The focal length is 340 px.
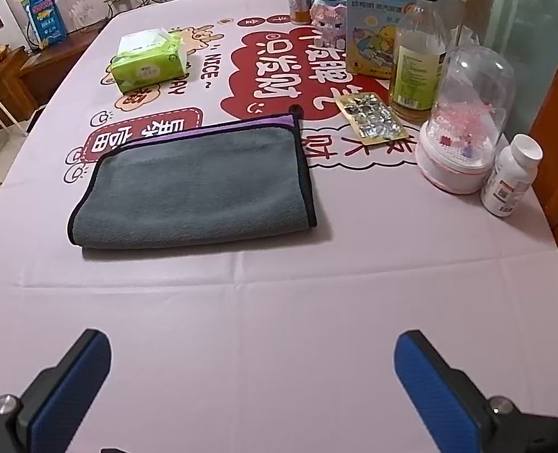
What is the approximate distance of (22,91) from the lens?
1847 millimetres

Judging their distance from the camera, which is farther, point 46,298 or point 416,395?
point 46,298

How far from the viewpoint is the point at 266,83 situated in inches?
21.29

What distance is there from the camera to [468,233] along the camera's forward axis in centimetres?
36.0

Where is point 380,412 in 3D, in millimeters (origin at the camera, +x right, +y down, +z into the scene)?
(96, 169, 267)

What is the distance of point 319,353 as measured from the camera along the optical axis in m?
0.303

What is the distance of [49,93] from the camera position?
77.06 inches

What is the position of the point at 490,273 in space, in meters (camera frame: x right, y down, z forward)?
(0.243, 0.052, 0.329)

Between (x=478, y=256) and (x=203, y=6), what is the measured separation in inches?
36.11

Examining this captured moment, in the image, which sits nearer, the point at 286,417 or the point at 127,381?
the point at 286,417

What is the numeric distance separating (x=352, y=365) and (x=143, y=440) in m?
0.216

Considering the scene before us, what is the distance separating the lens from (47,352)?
0.310 meters

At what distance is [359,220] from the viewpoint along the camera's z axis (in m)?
0.380

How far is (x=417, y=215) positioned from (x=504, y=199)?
116 millimetres

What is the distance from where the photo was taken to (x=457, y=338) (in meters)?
0.296

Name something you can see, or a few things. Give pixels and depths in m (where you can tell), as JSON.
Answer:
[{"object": "white pill bottle", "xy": [511, 174], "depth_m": 0.313}, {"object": "juice bottle", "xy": [417, 58], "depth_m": 0.377}, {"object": "blister pack", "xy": [367, 114], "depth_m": 0.465}, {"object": "glass dome", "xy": [467, 130]}]

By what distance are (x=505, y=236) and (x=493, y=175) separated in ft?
0.251

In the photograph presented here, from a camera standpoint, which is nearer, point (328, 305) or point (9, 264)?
point (328, 305)
